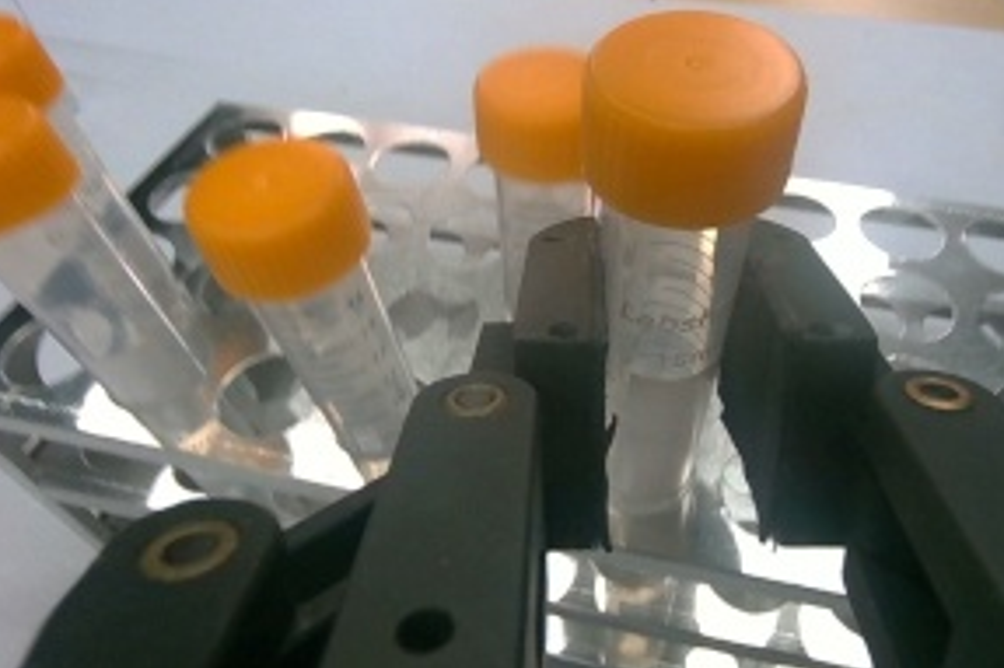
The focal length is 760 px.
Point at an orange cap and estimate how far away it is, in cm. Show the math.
Position in the image: (694, 89)
Edge pixels: (585, 118), (799, 118)
Size in the image = 799 - 585 = 214 px
Actual size ≈ 1.7 cm
Depth = focal length × actual size / size in the image = 760 × 1.7 / 214 = 6.0 cm
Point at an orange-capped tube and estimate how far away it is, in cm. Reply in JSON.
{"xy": [278, 211], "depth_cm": 9.2}
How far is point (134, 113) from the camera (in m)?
0.332
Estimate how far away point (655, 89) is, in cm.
5.9
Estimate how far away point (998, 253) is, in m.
0.172
